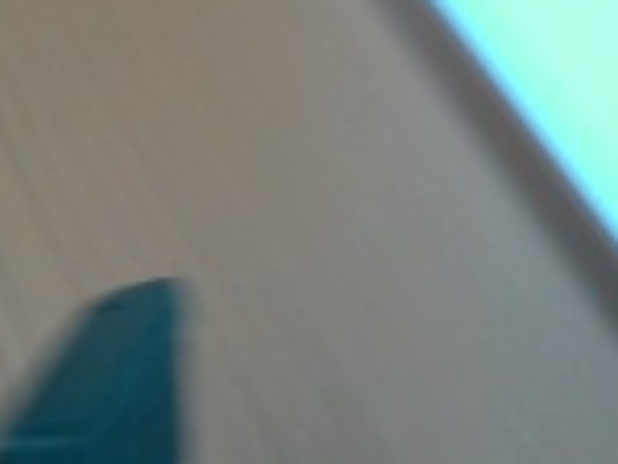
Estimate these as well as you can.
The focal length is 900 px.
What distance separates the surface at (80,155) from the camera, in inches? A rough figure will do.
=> 8 in
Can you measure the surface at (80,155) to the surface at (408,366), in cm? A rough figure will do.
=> 9 cm
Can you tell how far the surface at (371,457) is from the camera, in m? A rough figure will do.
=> 0.17 m
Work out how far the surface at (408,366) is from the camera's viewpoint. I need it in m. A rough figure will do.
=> 0.18 m
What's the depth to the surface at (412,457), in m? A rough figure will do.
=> 0.17 m
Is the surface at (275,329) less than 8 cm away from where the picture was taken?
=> no
